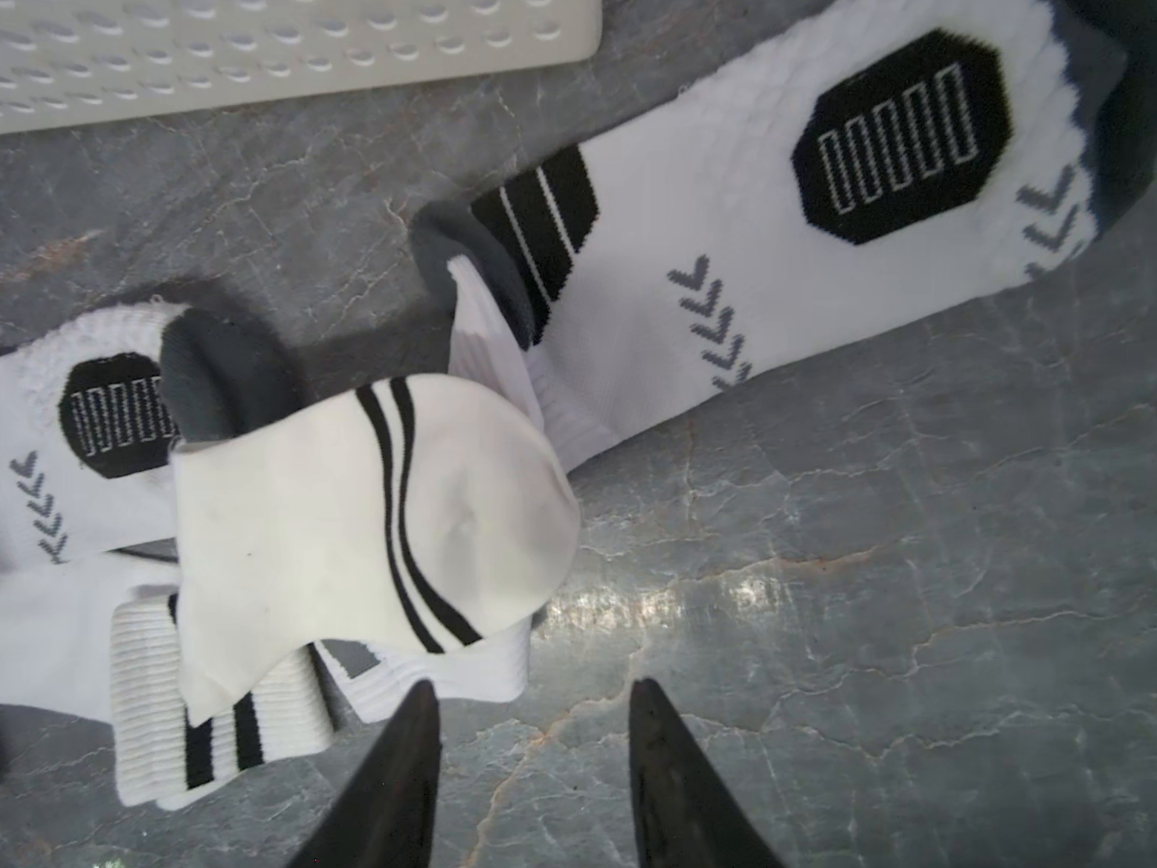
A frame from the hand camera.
The patterned sock at <885, 169>, when compared with the white sock at <296, 497> in the photo, sits on the right.
Along the image's vertical axis, the patterned sock at <885, 169> is displaced from the white sock at <296, 497> in this direction: up.
